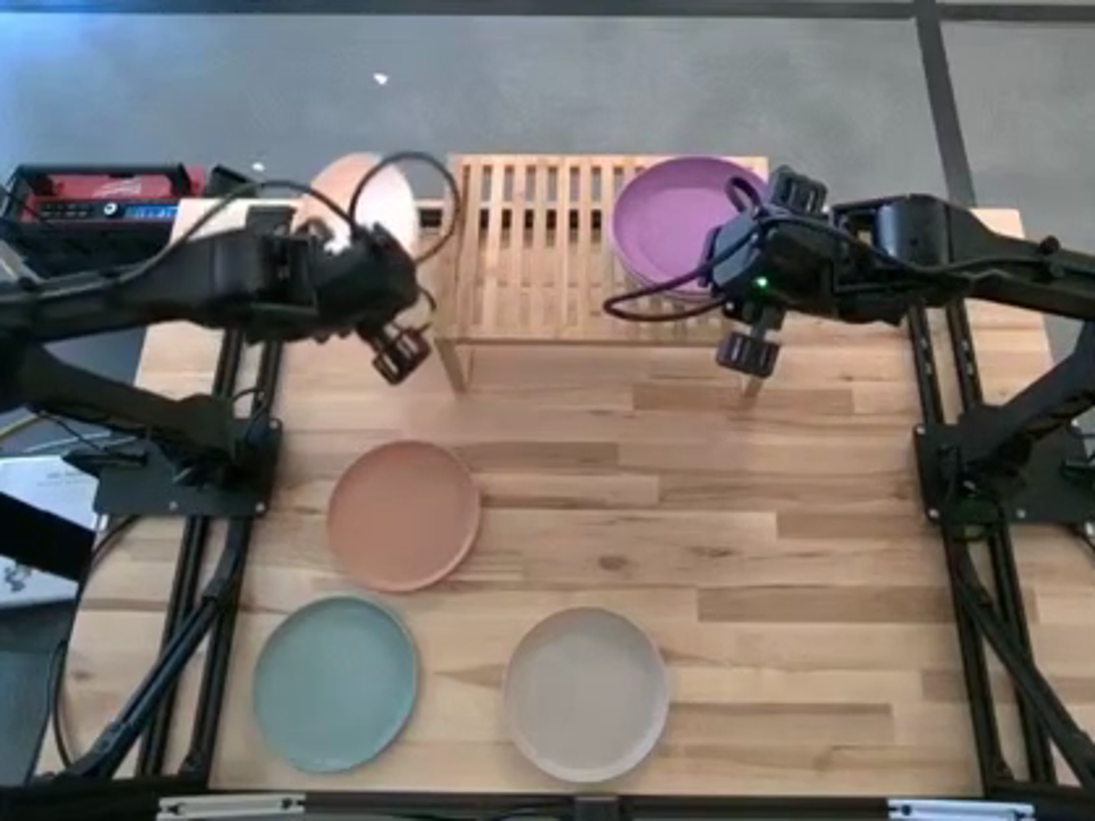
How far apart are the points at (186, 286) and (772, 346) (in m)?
0.492
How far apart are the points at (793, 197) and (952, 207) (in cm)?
15.8
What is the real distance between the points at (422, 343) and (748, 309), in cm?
31.6
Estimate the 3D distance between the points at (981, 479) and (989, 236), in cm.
41.9
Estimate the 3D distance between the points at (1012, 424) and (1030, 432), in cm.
1.8
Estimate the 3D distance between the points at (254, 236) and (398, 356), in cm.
19.4
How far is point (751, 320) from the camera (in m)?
0.755
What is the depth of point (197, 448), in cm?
89.1
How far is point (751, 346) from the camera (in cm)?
73.7
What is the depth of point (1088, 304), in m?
0.610
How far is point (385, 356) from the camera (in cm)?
81.9
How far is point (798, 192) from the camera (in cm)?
72.9
